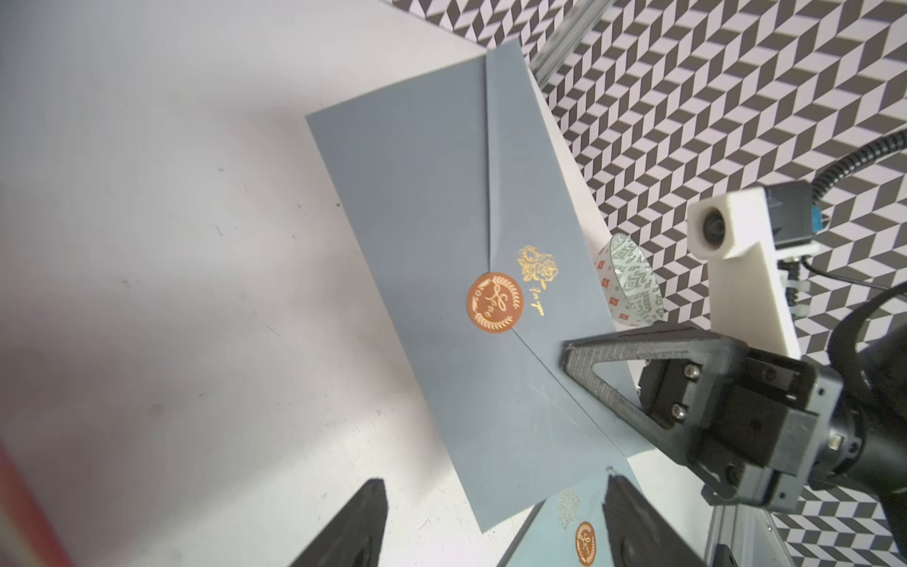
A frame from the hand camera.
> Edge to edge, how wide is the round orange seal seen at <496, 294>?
0.029 meters.
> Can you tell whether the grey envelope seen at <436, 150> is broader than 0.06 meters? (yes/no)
Yes.
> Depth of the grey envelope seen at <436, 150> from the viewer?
0.158 meters.
